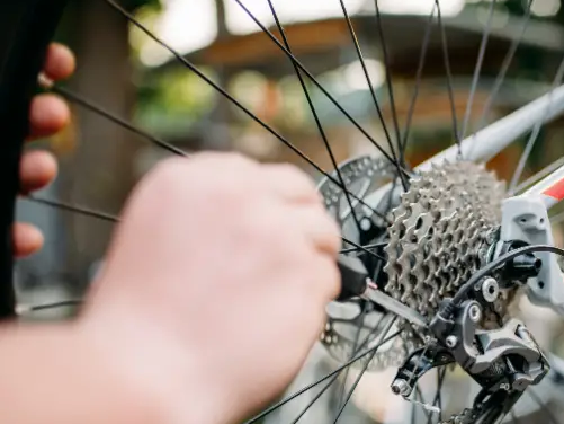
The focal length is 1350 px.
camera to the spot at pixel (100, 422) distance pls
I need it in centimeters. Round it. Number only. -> 64
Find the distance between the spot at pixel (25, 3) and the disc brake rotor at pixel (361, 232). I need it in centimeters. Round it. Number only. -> 30
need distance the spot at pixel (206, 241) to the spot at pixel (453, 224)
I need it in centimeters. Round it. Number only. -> 37
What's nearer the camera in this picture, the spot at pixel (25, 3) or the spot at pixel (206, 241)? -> spot at pixel (206, 241)
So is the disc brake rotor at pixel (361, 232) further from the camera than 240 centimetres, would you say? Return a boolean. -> false
